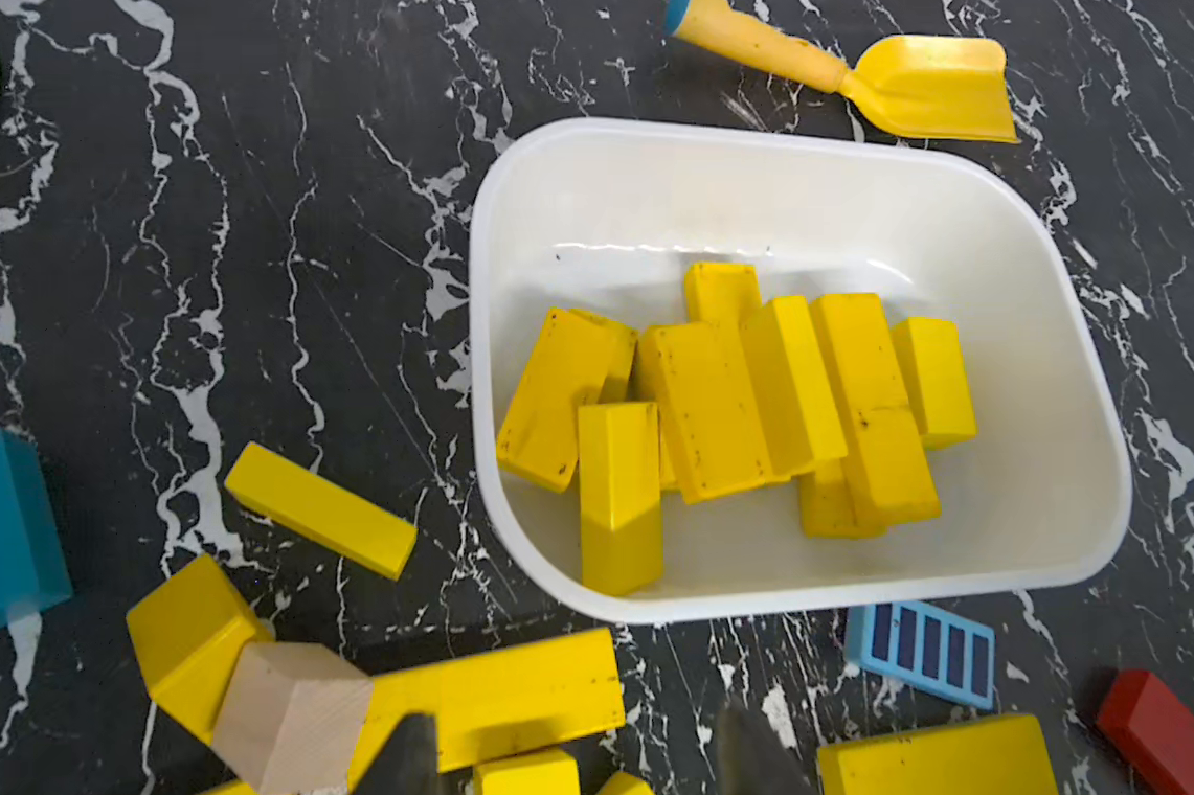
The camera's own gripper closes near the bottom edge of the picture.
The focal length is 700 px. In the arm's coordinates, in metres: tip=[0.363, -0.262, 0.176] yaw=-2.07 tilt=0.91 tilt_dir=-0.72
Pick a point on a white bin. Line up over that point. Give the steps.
White bin: at (691, 196)
Where the gripper would land: (456, 709)
Gap right in the picture ~ 0.077 m
Gap up in the picture ~ 0.178 m
Picture right, in the arm's axes = (cos(yaw), sin(yaw)) = (cos(-2.07), sin(-2.07)) = (-0.479, -0.878)
Picture up, in the arm's axes = (-sin(yaw), cos(yaw)) = (0.878, -0.479)
Move = gap right * picture right + gap up * picture up = 0.077 * (-0.479, -0.878) + 0.178 * (0.878, -0.479) = (0.119, -0.153) m
New position = tip + move = (0.363, -0.262) + (0.119, -0.153) = (0.482, -0.415) m
Length of the move = sqrt(0.119**2 + (-0.153)**2) = 0.194 m
Already lined up (within 0.02 m)? 0.194 >= 0.02, so no
